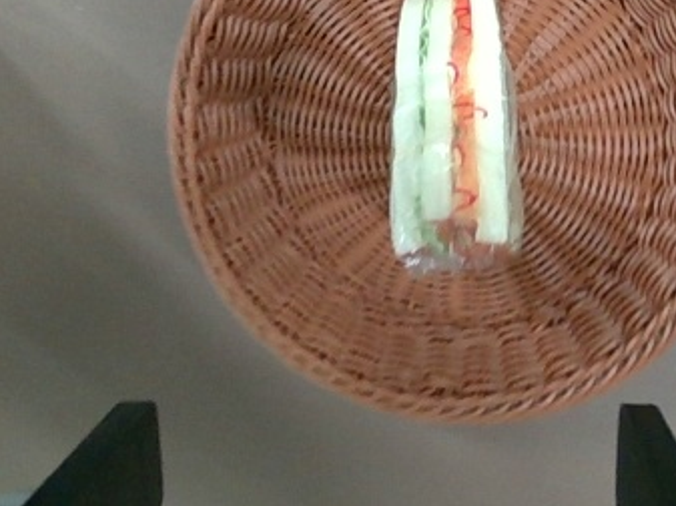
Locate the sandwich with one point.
(454, 119)

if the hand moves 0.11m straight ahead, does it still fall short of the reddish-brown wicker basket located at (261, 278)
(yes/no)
Yes.

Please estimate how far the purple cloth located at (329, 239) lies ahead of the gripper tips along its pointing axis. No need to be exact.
I can't answer that: there isn't a purple cloth in the photo.

